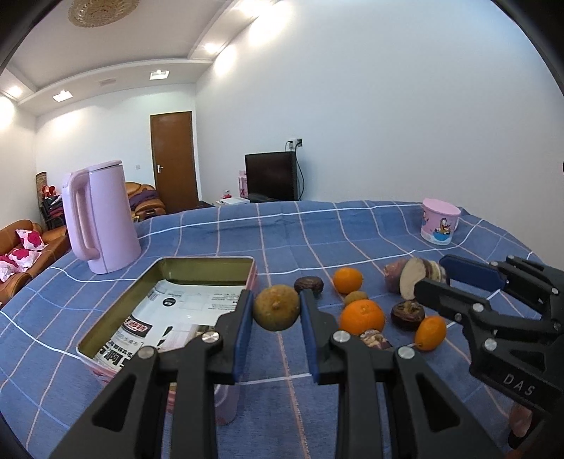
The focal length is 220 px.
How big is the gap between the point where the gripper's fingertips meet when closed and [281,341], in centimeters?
9.6

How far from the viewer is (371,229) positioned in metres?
0.46

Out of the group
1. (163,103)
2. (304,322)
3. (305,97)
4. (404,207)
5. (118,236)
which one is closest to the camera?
(304,322)

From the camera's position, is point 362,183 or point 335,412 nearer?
point 335,412

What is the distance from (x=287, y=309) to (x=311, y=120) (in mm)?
1745

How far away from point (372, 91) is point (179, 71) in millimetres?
3552

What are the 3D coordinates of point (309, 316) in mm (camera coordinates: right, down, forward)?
(15, 34, 93)

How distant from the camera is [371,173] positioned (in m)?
1.25

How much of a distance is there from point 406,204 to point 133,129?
14.518 feet

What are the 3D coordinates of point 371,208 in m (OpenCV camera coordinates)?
(0.230, -0.081, 0.483)

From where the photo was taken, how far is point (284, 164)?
5.540ft

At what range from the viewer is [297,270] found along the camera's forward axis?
33.2cm

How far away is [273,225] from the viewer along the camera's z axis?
45.5 centimetres

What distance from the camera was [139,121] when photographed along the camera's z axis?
3027mm

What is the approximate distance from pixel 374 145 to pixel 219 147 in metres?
2.51

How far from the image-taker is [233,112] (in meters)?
2.45

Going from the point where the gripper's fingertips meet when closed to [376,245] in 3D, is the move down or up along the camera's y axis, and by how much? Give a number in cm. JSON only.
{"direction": "up", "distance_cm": 2.7}

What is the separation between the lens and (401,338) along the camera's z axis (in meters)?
0.18

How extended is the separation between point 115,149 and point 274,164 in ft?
10.90

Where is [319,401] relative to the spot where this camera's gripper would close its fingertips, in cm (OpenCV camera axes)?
(3.5, 9.1, 0.3)

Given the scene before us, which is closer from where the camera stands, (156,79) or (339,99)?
(339,99)

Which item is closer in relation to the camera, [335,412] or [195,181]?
[335,412]

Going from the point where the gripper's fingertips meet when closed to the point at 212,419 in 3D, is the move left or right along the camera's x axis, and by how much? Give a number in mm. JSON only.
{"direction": "left", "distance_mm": 19}

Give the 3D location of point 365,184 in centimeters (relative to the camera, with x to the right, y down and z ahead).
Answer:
(59.4, -37.8, 130.7)

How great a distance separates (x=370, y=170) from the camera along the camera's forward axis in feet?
4.09

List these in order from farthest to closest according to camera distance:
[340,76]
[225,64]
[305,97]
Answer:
[225,64], [305,97], [340,76]

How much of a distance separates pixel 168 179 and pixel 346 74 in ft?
12.21
